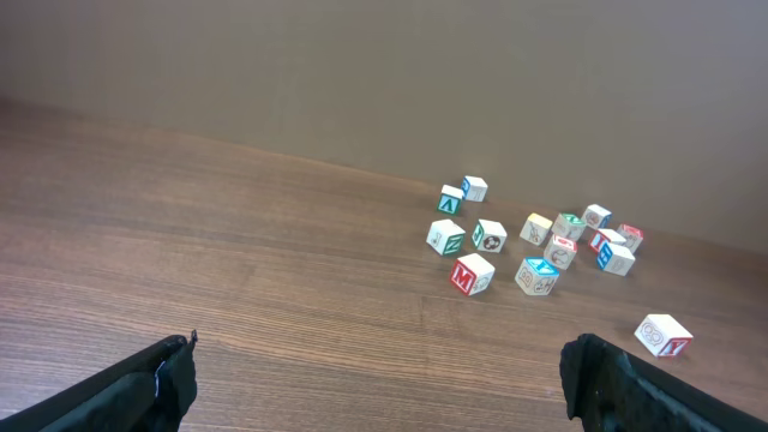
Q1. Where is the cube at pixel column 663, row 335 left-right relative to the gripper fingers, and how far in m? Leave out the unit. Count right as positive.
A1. 0.278

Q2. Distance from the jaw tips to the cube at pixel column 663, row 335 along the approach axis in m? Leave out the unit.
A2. 0.223

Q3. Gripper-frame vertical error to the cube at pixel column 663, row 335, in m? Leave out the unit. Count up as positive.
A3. -0.203

